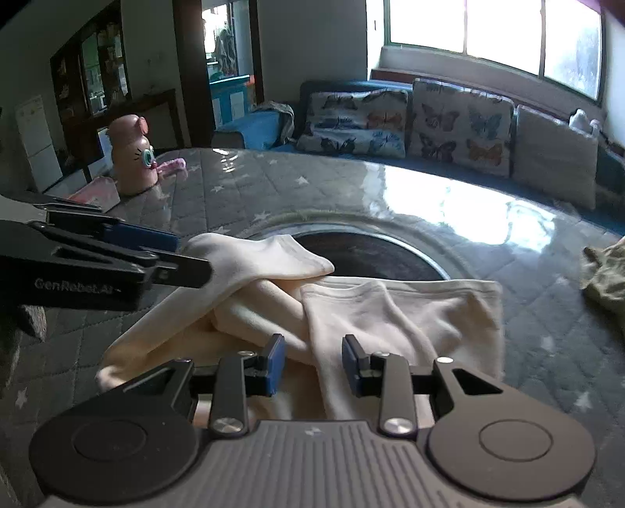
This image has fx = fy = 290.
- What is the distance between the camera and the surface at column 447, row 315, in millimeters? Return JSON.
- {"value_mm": 231}
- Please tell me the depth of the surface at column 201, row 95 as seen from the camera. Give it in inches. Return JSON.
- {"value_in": 87.8}
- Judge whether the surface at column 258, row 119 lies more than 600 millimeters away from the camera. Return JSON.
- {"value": true}
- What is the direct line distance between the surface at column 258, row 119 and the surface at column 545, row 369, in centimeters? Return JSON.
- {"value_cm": 159.2}
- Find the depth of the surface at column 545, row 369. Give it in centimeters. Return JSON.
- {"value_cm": 18.5}
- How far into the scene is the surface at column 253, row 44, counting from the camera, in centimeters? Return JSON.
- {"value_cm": 164.0}
